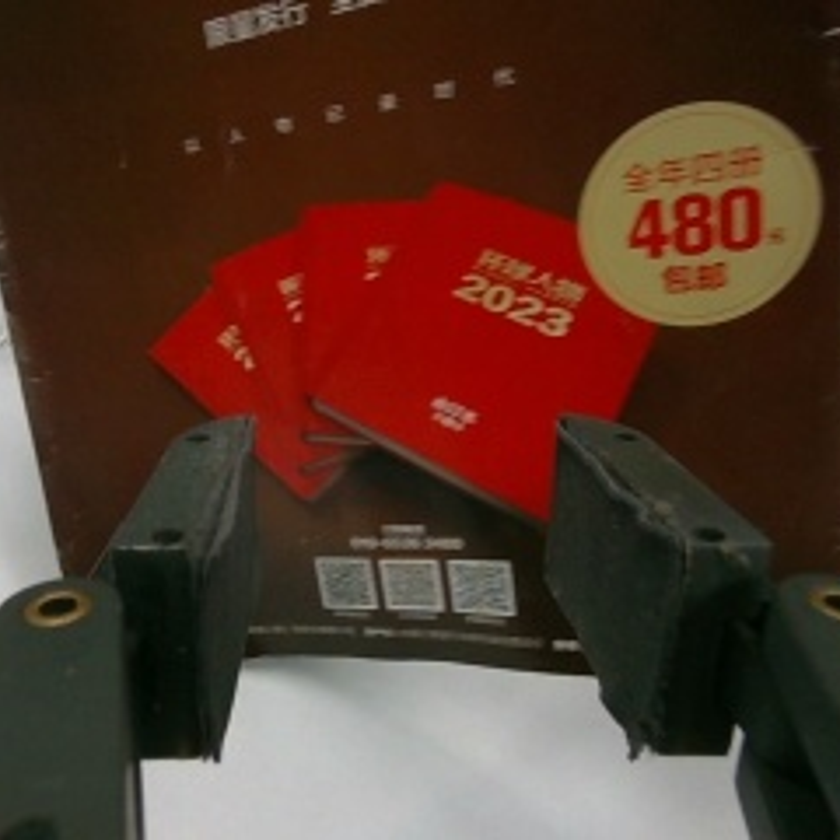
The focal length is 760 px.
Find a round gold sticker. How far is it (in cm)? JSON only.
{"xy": [698, 208], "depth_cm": 16.6}
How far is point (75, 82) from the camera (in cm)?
19.8
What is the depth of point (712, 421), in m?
0.175
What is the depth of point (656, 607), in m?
0.076
